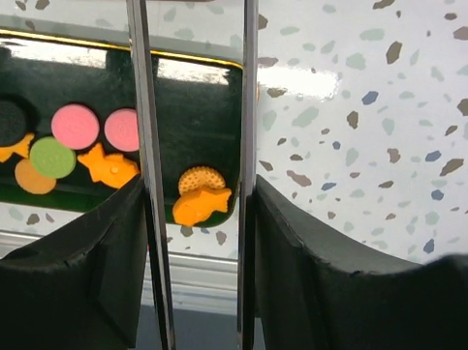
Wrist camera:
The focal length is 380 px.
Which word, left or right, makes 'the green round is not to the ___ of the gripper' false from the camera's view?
left

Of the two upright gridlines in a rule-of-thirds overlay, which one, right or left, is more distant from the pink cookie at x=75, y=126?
right

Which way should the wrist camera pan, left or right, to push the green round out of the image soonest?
right

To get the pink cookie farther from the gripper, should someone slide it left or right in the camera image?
left

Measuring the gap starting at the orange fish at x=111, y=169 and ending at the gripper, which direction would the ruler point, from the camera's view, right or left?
right

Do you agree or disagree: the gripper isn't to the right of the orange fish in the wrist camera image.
disagree

